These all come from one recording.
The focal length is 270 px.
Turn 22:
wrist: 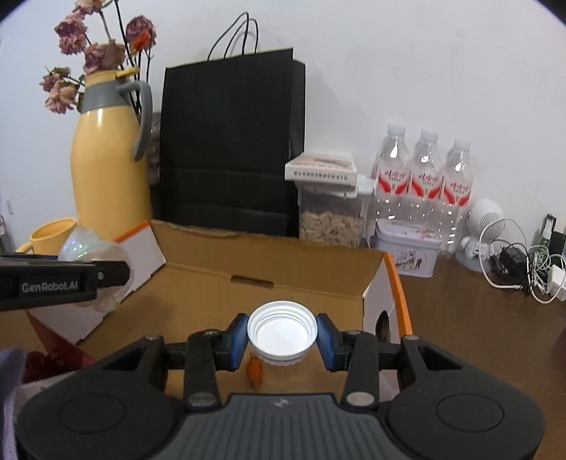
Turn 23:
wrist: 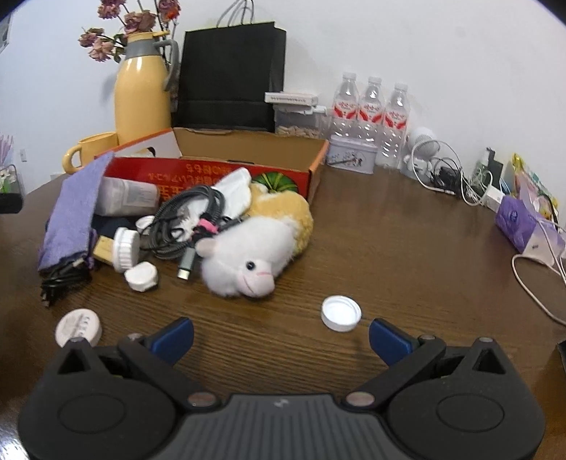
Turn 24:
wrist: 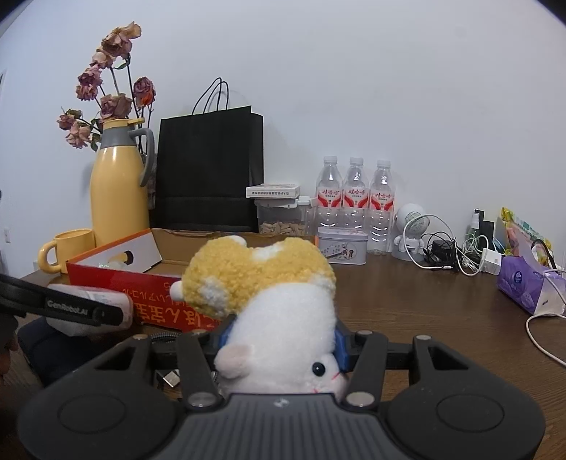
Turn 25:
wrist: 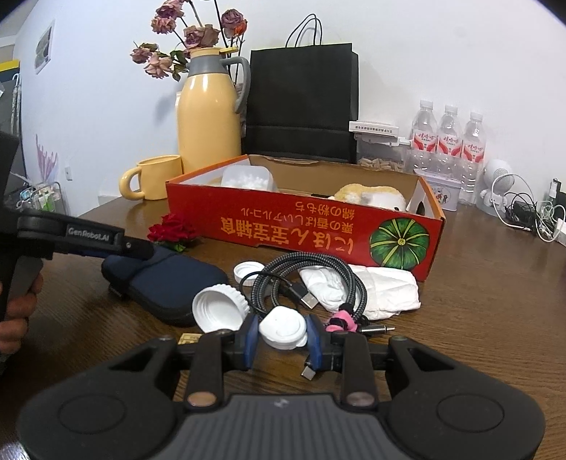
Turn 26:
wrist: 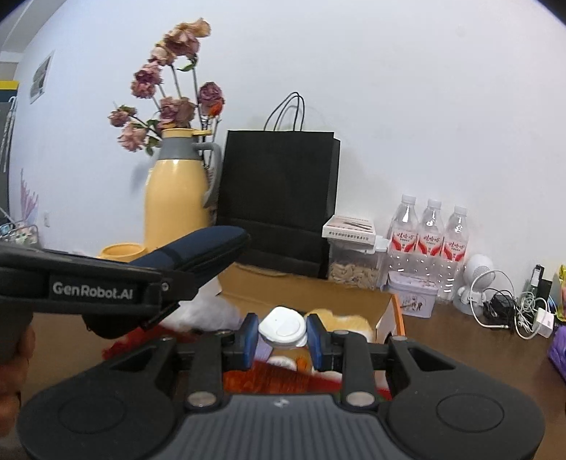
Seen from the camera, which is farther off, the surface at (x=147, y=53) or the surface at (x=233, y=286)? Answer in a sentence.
I think the surface at (x=147, y=53).
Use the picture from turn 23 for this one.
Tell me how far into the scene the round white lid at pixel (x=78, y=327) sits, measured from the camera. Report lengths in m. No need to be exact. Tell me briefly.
Depth: 0.15 m.
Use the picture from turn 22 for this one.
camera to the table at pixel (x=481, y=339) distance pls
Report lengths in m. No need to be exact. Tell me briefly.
0.24 m.
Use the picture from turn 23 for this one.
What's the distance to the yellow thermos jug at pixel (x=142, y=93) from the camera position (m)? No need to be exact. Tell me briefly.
Approximately 0.48 m.
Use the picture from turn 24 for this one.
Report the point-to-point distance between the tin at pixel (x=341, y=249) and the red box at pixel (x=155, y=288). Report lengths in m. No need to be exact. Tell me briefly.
Approximately 0.38 m.
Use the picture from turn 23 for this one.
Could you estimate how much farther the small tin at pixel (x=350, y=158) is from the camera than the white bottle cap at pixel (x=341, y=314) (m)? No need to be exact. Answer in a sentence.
I'd say 0.37 m.
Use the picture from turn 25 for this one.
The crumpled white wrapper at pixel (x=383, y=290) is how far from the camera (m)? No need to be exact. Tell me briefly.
Roughly 0.22 m.
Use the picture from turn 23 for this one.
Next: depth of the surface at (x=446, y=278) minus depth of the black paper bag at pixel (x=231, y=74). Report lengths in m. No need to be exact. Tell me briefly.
Roughly -0.30 m.
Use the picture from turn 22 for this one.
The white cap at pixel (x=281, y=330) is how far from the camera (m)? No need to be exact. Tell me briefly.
0.13 m from the camera.
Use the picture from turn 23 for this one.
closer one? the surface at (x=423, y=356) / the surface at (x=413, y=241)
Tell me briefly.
Going with the surface at (x=423, y=356).
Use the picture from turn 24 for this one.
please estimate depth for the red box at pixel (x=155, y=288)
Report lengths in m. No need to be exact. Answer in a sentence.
I'd estimate 0.26 m.
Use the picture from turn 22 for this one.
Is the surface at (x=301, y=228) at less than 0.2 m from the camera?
no
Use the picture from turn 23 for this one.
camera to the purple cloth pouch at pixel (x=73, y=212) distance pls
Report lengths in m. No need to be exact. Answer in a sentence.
Its depth is about 0.23 m.
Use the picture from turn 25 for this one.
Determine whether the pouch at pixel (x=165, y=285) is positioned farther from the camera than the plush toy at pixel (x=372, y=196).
no
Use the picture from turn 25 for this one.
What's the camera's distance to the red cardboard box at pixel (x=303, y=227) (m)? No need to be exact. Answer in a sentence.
I'd estimate 0.27 m.
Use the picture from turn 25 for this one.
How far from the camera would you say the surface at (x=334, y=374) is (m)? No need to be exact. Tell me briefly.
Approximately 0.15 m.
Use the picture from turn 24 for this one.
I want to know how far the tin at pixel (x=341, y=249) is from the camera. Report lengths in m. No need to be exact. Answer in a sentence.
The tin at pixel (x=341, y=249) sits about 0.54 m away.
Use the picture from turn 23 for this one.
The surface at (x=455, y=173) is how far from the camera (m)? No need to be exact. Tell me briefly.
0.55 m or so.
